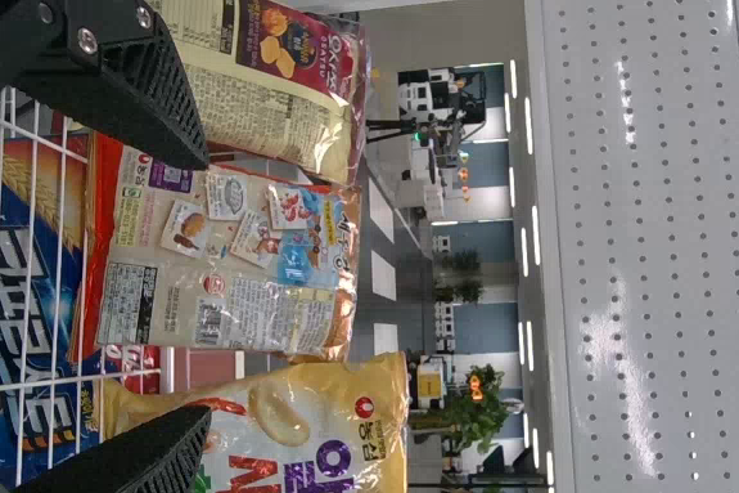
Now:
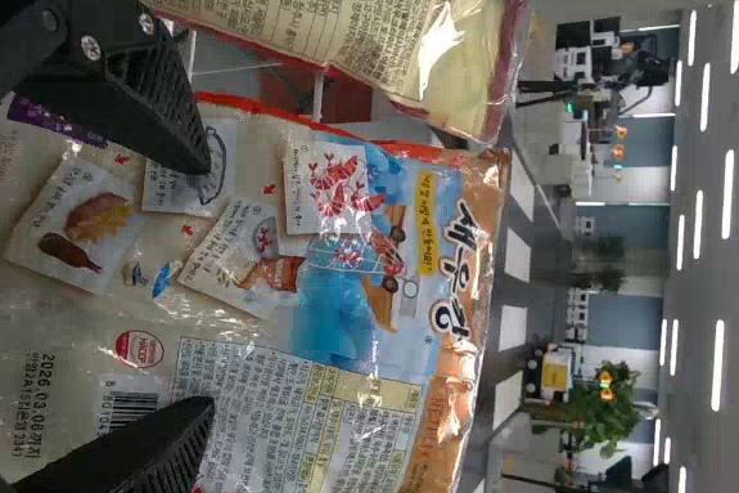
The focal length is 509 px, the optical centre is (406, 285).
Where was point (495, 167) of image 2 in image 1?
[355, 195]
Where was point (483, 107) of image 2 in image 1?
[346, 170]
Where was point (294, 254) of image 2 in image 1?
[276, 237]
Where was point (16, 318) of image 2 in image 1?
[164, 272]
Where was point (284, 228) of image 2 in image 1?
[271, 226]
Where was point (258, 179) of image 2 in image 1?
[258, 204]
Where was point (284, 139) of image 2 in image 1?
[267, 187]
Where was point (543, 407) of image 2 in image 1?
[421, 416]
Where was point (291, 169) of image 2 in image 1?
[272, 200]
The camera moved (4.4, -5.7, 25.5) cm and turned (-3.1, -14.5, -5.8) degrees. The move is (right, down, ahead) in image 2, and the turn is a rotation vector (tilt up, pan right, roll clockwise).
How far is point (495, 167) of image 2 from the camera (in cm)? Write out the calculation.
Match in image 1: (355, 195)
Lens distortion: small
Corrected for the turn = (355, 195) rotated by (3.1, 14.5, 5.8) degrees = (496, 167)
Parallax in x = 496 - 495 = 1 px, too small to triangulate
Estimated depth: about 19.4 cm
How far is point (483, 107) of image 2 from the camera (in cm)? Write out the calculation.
Match in image 1: (346, 170)
Lens distortion: small
Corrected for the turn = (346, 170) rotated by (3.1, 14.5, 5.8) degrees = (489, 141)
Parallax in y = 141 - 107 = 34 px
Pixels from centre = 141 - 285 = -144 px
Depth = (focal length * move down - pixels from centre * move ahead) / parallax = (509 * (-5.7) - (-144) * 25.5) / 34 = (-2901.3 - (-3672)) / 34 = 770.7 / 34 = 22.7 cm
